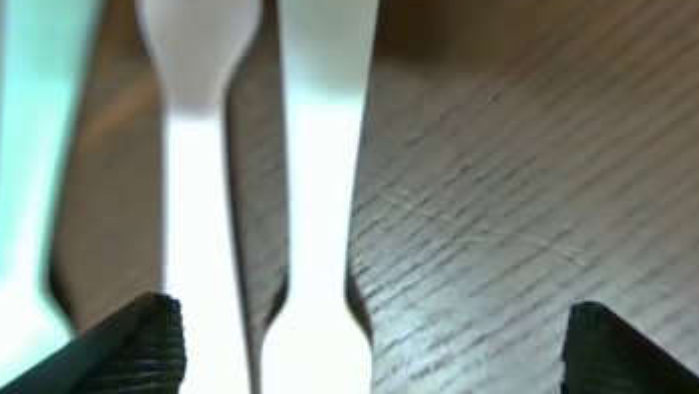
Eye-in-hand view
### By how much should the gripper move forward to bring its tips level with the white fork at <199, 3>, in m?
Approximately 0.064m.

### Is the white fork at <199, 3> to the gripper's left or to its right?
Going by the photo, left.

